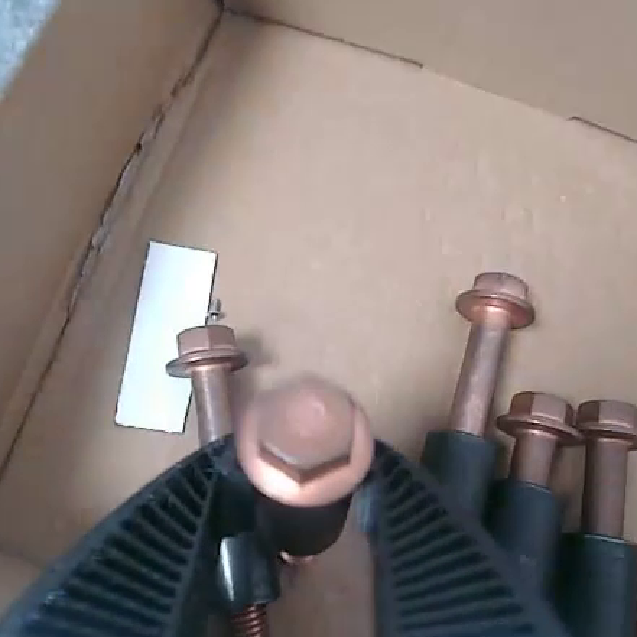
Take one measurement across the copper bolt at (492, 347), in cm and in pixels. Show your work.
Actual span: about 3.7 cm
Edge pixels: (488, 414), (497, 271)
Apparent span = sqrt((497 - 488)^2 + (414 - 271)^2) = 143 px
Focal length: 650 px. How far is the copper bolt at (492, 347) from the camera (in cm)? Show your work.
Depth = focal length * actual span / apparent span = 650 * 3.7 / 143 = 16.8 cm
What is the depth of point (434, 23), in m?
0.186
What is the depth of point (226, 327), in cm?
15.8
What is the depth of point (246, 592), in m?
0.130
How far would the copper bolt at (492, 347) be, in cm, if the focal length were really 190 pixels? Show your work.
Depth = focal length * actual span / apparent span = 190 * 3.7 / 143 = 4.9 cm
